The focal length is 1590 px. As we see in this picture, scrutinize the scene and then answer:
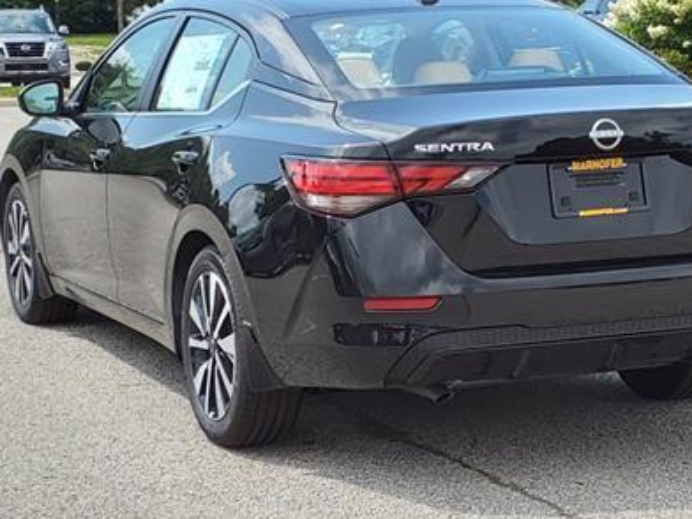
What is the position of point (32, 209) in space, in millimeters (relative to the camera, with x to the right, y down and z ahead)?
(-1564, -252, 7955)

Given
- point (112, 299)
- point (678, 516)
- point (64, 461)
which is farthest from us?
point (112, 299)

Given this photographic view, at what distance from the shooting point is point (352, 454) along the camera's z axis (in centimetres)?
563

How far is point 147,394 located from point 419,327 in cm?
210

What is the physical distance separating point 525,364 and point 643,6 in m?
21.4

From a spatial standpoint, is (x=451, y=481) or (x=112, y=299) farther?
(x=112, y=299)

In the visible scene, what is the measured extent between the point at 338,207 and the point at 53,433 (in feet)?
5.77

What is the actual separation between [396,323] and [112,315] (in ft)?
7.64

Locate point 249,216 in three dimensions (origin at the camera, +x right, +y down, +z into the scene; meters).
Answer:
(-0.32, -0.14, 5.32)

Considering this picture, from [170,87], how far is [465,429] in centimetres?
189

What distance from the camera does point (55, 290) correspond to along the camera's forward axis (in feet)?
25.8

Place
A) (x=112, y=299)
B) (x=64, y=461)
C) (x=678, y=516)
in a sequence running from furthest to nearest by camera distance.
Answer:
(x=112, y=299)
(x=64, y=461)
(x=678, y=516)

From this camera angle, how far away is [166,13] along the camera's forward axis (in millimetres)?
6884

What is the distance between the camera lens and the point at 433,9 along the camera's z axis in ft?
19.9

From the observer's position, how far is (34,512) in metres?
5.10

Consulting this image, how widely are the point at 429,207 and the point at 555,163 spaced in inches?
16.9

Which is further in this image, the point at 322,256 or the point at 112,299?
the point at 112,299

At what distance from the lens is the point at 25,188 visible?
8.08 m

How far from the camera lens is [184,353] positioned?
19.6ft

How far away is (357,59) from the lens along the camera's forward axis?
18.5 feet

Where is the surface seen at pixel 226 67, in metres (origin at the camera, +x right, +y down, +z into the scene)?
(-0.46, -0.74, 6.09)

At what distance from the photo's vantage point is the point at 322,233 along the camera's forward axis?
5011 millimetres
